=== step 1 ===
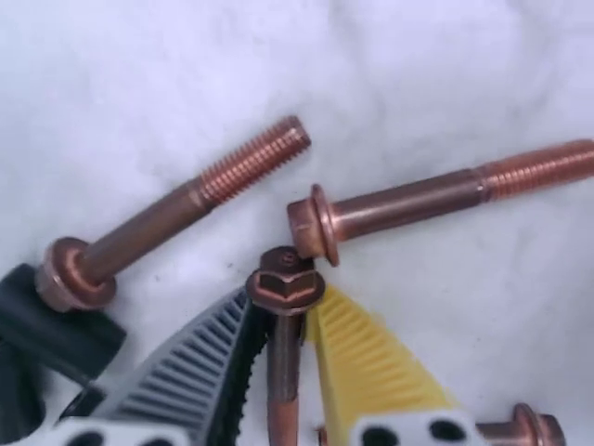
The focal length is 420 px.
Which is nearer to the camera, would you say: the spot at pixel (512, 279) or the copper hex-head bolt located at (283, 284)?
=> The copper hex-head bolt located at (283, 284)
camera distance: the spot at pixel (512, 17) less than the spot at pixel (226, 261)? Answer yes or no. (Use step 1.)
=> Yes
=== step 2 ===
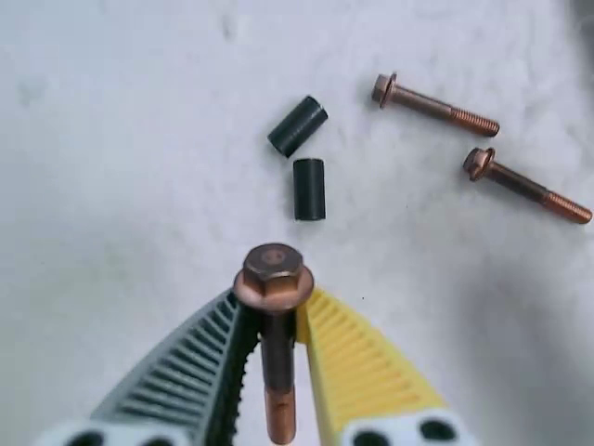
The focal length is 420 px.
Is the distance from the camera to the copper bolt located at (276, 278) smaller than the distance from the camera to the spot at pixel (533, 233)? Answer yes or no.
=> Yes
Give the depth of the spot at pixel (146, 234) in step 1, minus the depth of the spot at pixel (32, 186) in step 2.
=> -18.1 cm
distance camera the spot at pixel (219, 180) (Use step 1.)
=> 11.3 cm
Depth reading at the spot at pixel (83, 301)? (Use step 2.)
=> 28.8 cm
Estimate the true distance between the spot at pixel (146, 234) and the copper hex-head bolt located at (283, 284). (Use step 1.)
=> 4.2 cm
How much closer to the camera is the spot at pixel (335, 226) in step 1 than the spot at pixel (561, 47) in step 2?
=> 15.2 cm
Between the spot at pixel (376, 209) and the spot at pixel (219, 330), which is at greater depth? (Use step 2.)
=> The spot at pixel (376, 209)
